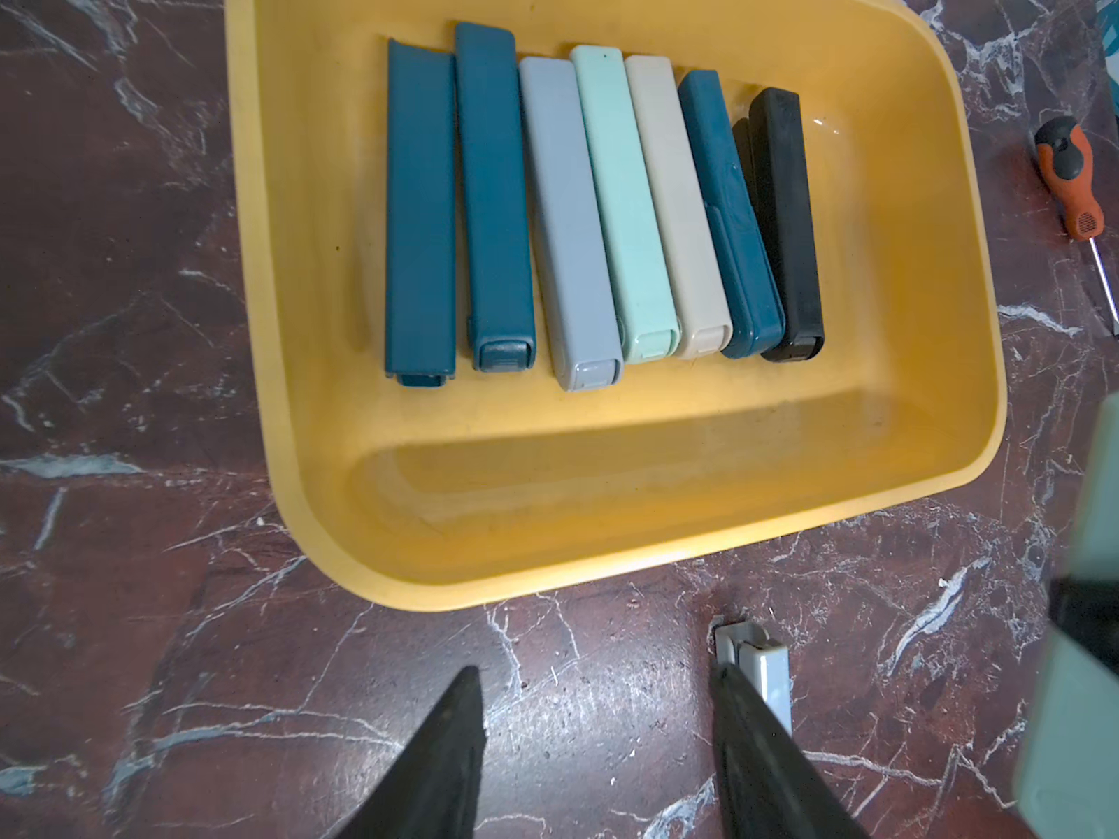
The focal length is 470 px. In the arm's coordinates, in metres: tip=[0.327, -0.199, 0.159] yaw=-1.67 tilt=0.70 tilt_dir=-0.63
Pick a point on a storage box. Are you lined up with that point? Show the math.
Storage box: pixel (582, 494)
Spot straight below the gripper: (518, 601)
Gap right in the image ≈ 0.047 m
Gap up in the image ≈ 0.031 m
Image right, in the arm's axes = (cos(yaw), sin(yaw)) = (cos(-1.67), sin(-1.67)) = (-0.099, -0.995)
Image up, in the arm's axes = (-sin(yaw), cos(yaw)) = (0.995, -0.099)
Move = gap right × image right + gap up × image up = 0.047 × (-0.099, -0.995) + 0.031 × (0.995, -0.099) = (0.026, -0.050) m
Goal = tip + move = (0.327, -0.199) + (0.026, -0.050) = (0.353, -0.249) m
Distance to move = √(0.026² + (-0.050)²) = 0.056 m
Lined up (within 0.02 m)? 0.056 ≥ 0.02, so no
